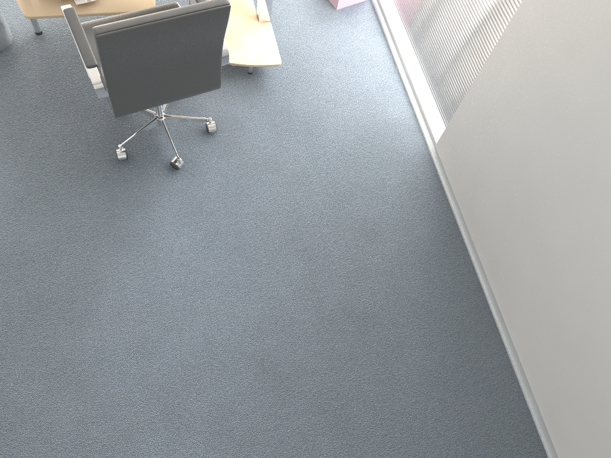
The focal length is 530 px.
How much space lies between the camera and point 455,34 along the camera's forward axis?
279 cm

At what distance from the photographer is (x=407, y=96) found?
3.22m

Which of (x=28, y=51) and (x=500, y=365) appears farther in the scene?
(x=28, y=51)

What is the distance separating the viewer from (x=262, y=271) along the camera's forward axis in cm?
258

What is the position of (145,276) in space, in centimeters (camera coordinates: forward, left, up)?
(249, 75, -22)

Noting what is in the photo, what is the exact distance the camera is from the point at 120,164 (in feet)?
8.99

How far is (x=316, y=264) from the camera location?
264 cm

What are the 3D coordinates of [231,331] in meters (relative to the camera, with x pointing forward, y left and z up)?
(2.43, 0.34, -0.47)

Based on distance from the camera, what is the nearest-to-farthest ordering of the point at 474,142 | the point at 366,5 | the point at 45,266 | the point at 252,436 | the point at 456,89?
the point at 252,436 < the point at 45,266 < the point at 474,142 < the point at 456,89 < the point at 366,5

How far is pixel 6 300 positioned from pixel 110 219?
1.88ft

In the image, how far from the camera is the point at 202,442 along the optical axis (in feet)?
7.23

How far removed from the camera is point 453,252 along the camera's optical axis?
2774 mm

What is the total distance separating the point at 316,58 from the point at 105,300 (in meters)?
1.89

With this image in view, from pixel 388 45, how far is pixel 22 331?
8.63 ft

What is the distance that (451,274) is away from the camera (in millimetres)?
2715

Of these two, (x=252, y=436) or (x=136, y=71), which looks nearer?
(x=136, y=71)

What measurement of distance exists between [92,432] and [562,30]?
242cm

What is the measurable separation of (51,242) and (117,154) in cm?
54

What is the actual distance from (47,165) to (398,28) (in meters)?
2.25

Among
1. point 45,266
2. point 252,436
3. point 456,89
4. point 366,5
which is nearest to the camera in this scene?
point 252,436

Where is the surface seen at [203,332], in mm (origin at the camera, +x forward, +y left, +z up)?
(2410, 466, -472)

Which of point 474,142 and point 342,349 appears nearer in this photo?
point 342,349

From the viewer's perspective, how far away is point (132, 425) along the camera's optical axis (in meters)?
2.20
